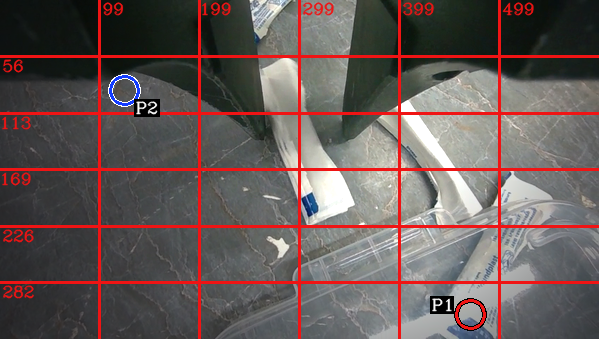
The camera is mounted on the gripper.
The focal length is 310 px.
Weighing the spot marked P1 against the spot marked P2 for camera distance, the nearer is the spot marked P1.
